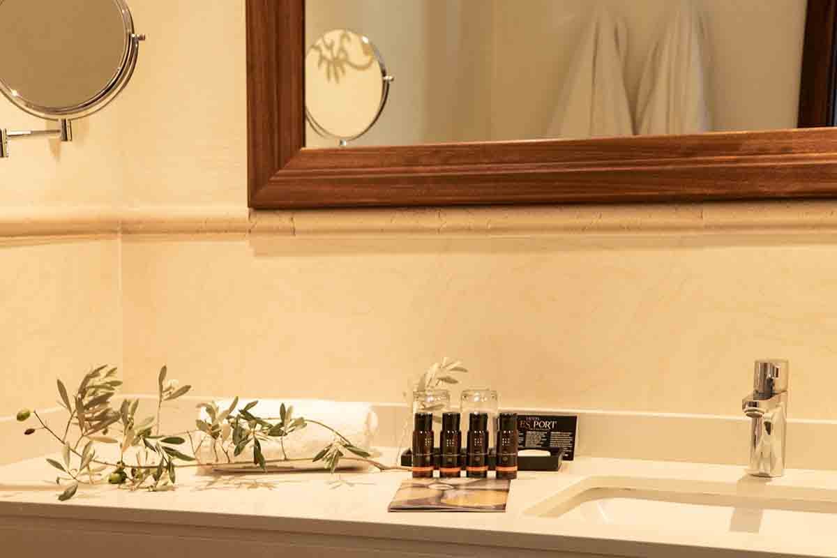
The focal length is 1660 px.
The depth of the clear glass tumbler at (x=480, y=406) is 2.29 meters.
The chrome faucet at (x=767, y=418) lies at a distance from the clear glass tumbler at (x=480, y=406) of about 0.39 meters.
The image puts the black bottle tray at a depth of 2.30 meters.
